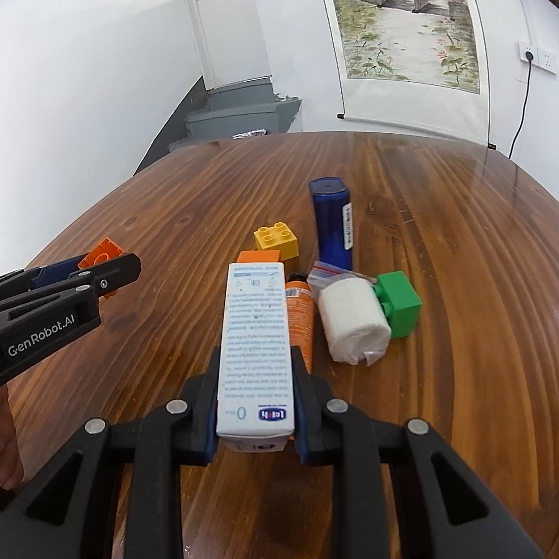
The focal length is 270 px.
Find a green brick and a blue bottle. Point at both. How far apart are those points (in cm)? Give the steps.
Green brick: pixel (399, 301), depth ≈ 14.4 cm
Blue bottle: pixel (330, 194), depth ≈ 13.9 cm
Difference across the image ≈ 7.3 cm
Depth difference = 14.4 - 13.9 = 0.5 cm
Straight-line distance = sqrt(difference across the image^2 + depth difference^2) = sqrt(7.3^2 + 0.5^2) = 7.3 cm
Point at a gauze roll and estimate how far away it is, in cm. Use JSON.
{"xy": [357, 331], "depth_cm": 13.3}
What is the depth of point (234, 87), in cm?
155.5
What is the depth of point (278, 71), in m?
1.225
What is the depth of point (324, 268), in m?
0.163
